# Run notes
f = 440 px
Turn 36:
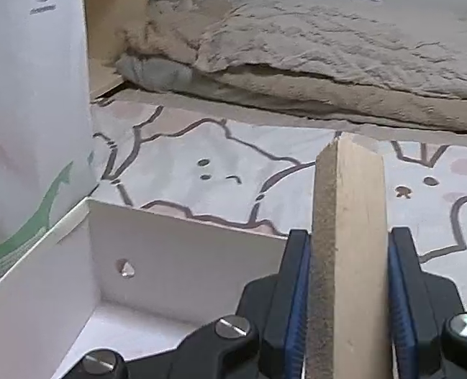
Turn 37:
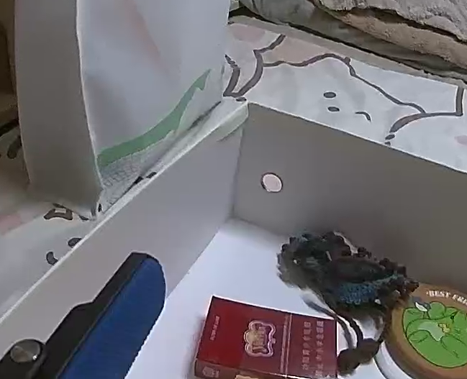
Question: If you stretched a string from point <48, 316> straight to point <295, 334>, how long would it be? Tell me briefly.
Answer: That's roughly 16.0 centimeters.

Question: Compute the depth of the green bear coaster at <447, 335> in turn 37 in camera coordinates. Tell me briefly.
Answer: Roughly 29.3 centimeters from the viewpoint.

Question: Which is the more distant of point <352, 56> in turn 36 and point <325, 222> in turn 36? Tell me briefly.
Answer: The more distant is point <352, 56> in turn 36.

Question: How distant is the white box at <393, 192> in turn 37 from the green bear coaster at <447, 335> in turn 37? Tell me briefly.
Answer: Just about 12.1 centimeters.

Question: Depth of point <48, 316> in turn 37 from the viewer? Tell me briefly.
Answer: It's 18.5 centimeters away.

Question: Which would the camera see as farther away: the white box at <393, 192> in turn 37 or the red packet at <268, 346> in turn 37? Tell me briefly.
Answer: My answer is the white box.

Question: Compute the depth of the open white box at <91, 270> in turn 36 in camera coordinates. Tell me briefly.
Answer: About 39.6 centimeters from the camera.

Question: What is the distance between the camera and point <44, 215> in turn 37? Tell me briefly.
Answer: The camera is 36.5 centimeters from point <44, 215> in turn 37.

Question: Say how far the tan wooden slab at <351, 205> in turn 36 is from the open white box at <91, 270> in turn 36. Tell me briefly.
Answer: 33.8 centimeters

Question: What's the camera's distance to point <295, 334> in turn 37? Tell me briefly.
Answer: Depth: 28.0 centimeters.

